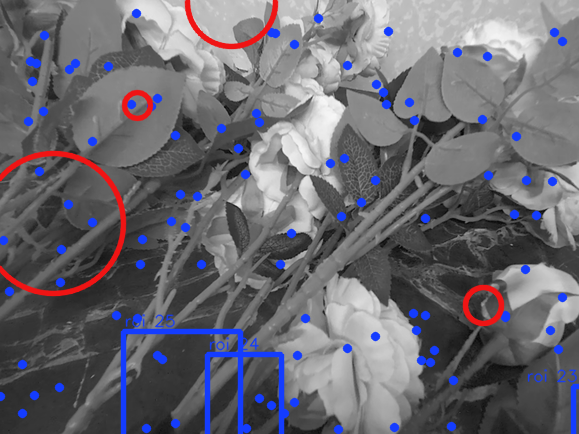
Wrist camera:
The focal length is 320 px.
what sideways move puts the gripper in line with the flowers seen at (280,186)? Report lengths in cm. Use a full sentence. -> Compared with the fingertips, the flowers seen at (280,186) sit off to the side by 2.8 centimeters left.
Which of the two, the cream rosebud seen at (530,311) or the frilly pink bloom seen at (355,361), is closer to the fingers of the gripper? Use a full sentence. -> Weighing the cream rosebud seen at (530,311) against the frilly pink bloom seen at (355,361), the one closer to the hand is the frilly pink bloom.
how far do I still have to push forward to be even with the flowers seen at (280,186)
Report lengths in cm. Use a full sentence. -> For the fingertips to be even with the flowers seen at (280,186), the arm must advance 12.5 centimeters.
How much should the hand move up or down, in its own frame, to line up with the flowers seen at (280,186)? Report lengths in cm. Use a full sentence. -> Relative to where the jaws point in the wrist view, the flowers seen at (280,186) are 2.5 centimeters up.
